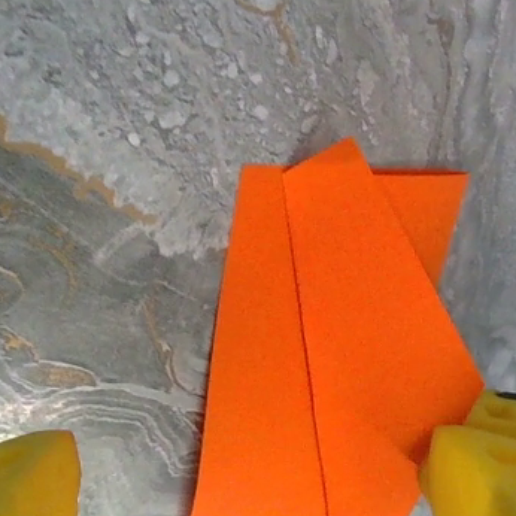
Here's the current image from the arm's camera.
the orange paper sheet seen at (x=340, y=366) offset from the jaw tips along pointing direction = 0.068 meters
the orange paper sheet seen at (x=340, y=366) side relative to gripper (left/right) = right
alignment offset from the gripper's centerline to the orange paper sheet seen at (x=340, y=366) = right by 0.026 meters, down by 0.034 meters
